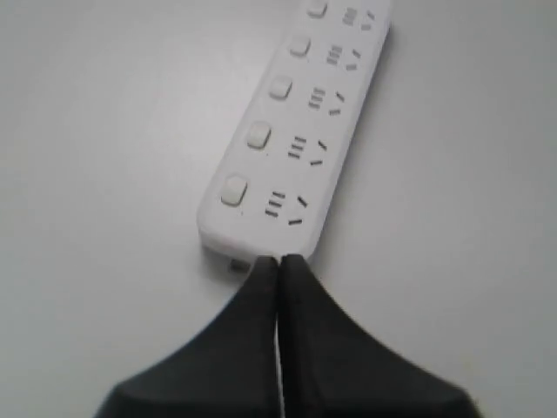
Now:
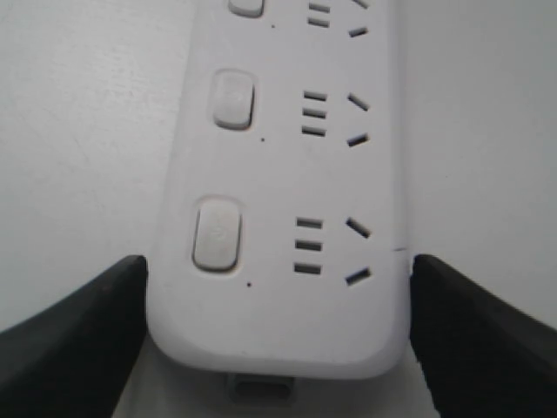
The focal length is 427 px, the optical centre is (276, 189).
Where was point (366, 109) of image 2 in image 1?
[325, 149]
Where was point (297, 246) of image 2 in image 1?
[269, 203]
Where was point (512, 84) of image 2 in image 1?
[446, 153]
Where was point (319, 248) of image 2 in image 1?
[280, 206]
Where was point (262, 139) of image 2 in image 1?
[267, 154]
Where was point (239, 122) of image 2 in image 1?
[258, 145]
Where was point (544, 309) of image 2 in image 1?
[421, 282]
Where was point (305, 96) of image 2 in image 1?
[295, 138]
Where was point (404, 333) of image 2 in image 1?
[309, 251]
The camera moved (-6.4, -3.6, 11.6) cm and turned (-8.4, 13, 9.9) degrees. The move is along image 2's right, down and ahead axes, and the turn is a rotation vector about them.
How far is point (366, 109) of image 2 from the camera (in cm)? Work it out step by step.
In image 1: (325, 149)
Lens distortion: small
With the camera's turn undone = (325, 149) rotated by (8.4, -13, -9.9) degrees = (215, 85)
Shift in x = 215 - 366 = -151 px
Pixels from centre = 215 - 276 = -61 px
Depth = (focal length · move right - pixels from centre · move ahead) / shift = (427 · (-6.4) - (-61) · 11.6) / (-151) = (-2732.8 - (-707.6)) / (-151) = -2025.2 / (-151) = 13.4 cm
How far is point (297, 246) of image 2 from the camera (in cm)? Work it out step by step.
In image 1: (269, 203)
Lens distortion: small
With the camera's turn undone = (269, 203) rotated by (8.4, -13, -9.9) degrees = (167, 149)
Shift in x = 167 - 297 = -130 px
Pixels from centre = 167 - 276 = -109 px
Depth = (focal length · move right - pixels from centre · move ahead) / shift = (427 · (-6.4) - (-109) · 11.6) / (-130) = (-2732.8 - (-1264.4)) / (-130) = -1468.4 / (-130) = 11.3 cm
